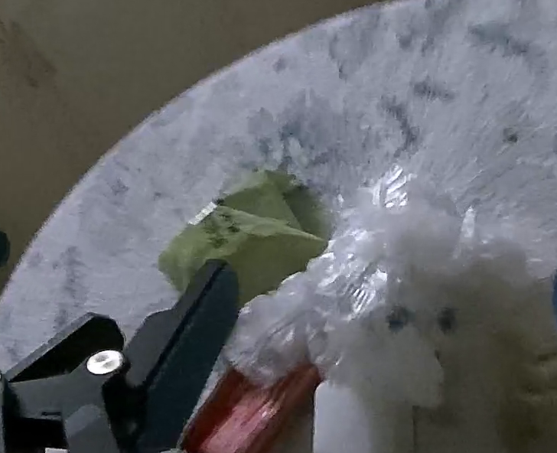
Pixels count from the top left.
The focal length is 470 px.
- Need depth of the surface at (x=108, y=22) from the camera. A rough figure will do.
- I'd say 36 inches.
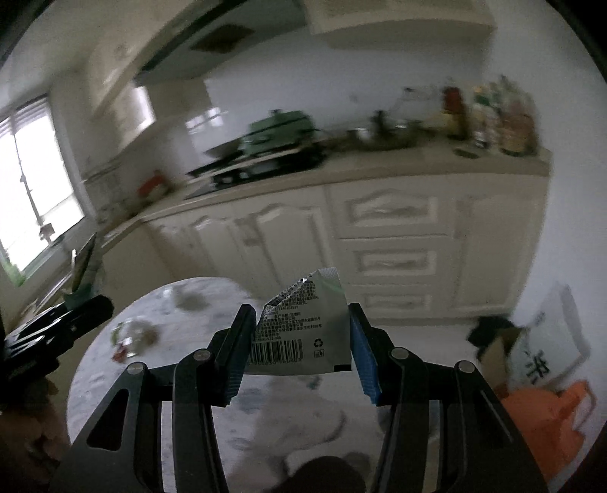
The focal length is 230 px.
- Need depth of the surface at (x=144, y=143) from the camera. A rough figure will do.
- I'd say 61 inches.
